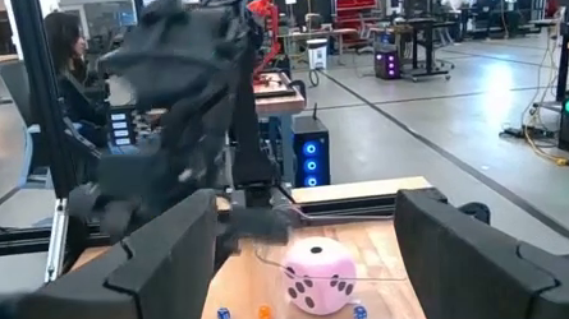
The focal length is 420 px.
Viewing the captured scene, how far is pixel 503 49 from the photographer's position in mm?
5812

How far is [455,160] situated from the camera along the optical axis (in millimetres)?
3312

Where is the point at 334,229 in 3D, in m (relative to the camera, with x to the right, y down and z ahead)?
(0.097, 0.135, 0.824)

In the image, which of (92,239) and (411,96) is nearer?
(92,239)

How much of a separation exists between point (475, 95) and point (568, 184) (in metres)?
2.537

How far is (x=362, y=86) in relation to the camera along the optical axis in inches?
234.15

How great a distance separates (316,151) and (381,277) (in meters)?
2.069

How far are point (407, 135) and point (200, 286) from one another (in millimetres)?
4045

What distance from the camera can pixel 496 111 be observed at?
14.523ft

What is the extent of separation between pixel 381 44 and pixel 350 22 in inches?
22.99

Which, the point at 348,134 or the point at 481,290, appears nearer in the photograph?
the point at 481,290

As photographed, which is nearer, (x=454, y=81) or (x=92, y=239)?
(x=92, y=239)

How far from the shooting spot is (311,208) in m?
0.886

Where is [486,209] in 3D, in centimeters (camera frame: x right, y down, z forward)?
(37.8, 9.4, 79.4)

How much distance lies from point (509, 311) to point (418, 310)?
581 millimetres

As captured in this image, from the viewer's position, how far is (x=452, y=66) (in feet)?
19.952

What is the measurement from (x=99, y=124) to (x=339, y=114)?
3.146 m

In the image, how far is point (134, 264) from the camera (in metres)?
0.066

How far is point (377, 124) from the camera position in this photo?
4.314 metres

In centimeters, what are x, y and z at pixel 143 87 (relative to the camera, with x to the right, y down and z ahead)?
(-9.8, -5.0, 28.4)

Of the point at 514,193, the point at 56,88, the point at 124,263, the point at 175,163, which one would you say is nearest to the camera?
the point at 124,263

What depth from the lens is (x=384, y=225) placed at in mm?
821

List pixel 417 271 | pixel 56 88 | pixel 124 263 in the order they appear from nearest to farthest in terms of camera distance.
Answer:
pixel 124 263
pixel 417 271
pixel 56 88
